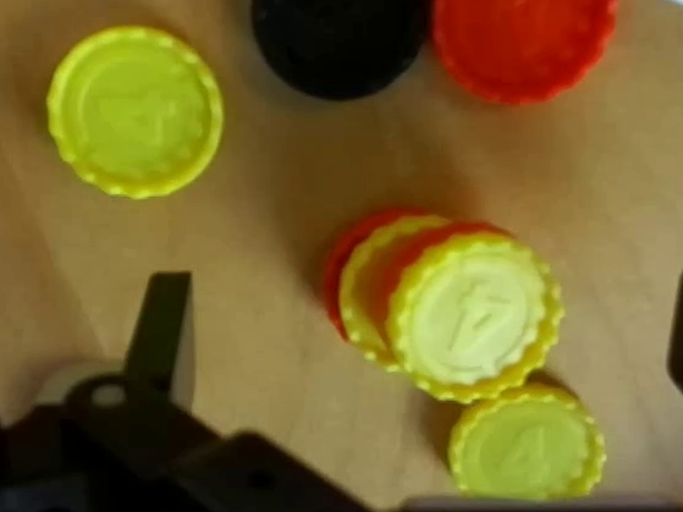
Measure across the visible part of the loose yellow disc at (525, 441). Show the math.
Actual size ~ 3.2 cm
Edge pixels: (449, 441), (604, 441)
Size in pixels = 604 - 449 = 155 px
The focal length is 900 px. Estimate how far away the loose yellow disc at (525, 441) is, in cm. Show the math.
Distance = focal length * actual size / size in pixels = 900 * 3.2 / 155 = 18.6 cm
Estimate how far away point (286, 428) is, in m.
0.19
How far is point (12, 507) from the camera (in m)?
0.11
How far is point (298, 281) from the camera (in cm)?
18.0
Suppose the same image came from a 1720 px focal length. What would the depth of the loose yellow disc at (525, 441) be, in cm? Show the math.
Distance = focal length * actual size / size in pixels = 1720 * 3.2 / 155 = 35.5 cm
